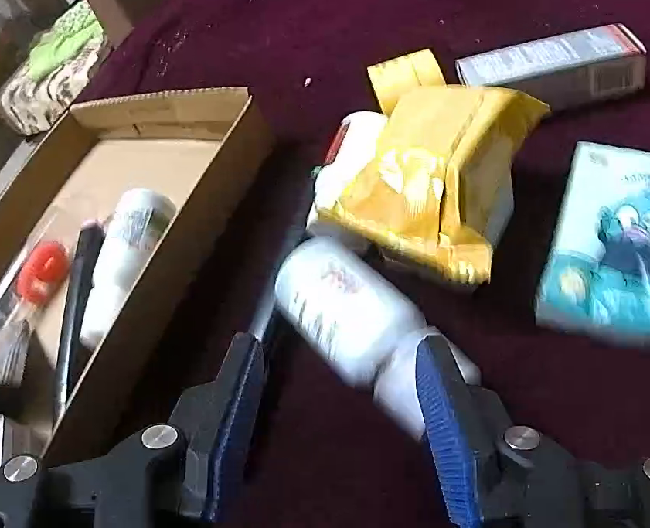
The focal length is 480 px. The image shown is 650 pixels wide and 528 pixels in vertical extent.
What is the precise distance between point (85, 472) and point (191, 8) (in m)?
0.513

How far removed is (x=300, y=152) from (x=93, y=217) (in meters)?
0.153

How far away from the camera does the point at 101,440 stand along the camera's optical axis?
0.190 m

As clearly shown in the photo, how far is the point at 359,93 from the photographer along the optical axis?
268mm

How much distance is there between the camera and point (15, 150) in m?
2.601

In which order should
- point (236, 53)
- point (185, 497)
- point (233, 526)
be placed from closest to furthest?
1. point (185, 497)
2. point (233, 526)
3. point (236, 53)

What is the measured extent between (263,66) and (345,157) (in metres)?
0.174

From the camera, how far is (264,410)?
18.4cm

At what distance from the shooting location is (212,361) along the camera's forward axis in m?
0.206

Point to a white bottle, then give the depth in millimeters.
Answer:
(343, 311), 159 millimeters

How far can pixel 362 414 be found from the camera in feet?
0.554

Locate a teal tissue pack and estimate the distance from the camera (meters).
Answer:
(621,241), 0.142 meters

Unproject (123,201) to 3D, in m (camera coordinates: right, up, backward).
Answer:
(-0.105, 0.031, -0.231)

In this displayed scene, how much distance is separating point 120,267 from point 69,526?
0.159 m

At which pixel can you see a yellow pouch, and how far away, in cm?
(436, 179), 15.1 cm

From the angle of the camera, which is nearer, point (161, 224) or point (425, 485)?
point (425, 485)

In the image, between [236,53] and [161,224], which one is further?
[236,53]

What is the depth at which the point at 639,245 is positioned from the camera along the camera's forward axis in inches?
5.43

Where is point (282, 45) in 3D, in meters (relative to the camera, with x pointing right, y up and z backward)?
(-0.033, 0.167, -0.336)

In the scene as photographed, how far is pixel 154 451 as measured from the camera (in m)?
0.074

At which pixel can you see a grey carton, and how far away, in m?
(552, 63), 0.185 m
